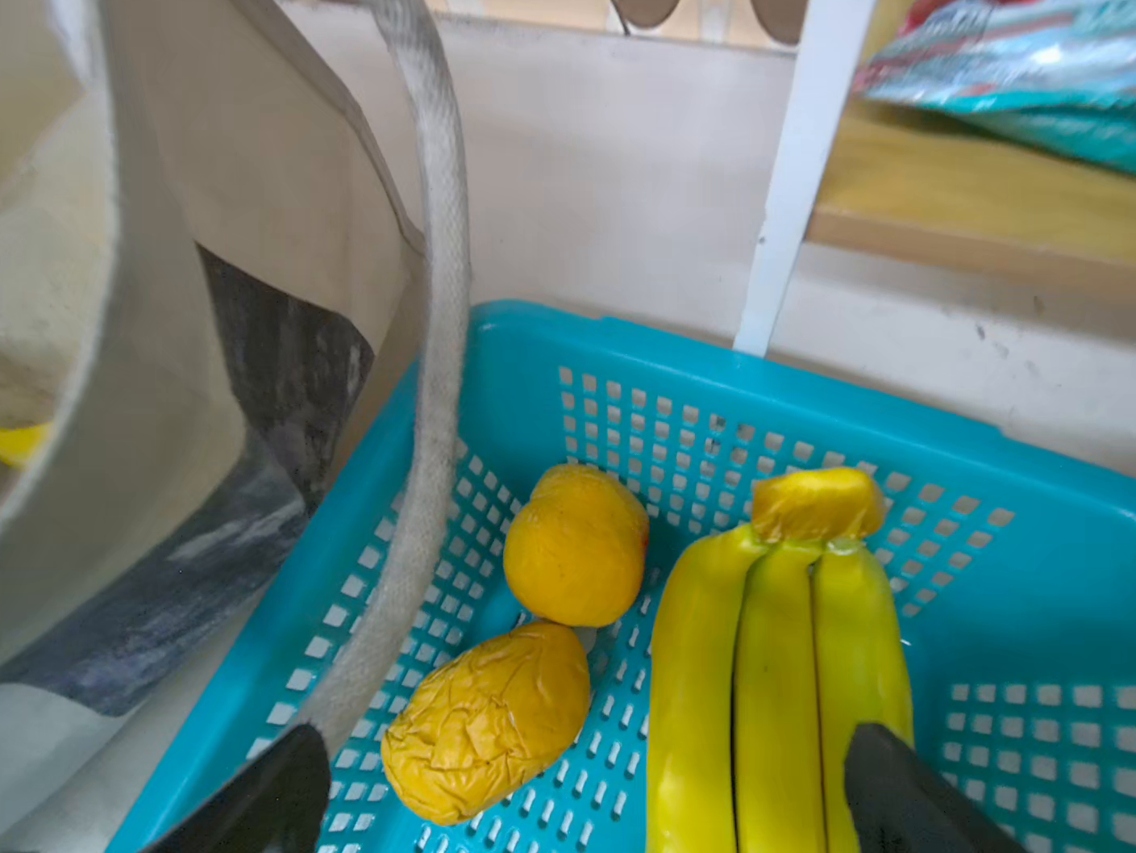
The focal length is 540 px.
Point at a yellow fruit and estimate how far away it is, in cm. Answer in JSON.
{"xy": [577, 541], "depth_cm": 21.7}
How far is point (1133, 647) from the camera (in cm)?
15.5
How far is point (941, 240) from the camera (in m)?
0.14
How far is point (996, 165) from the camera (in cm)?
13.9
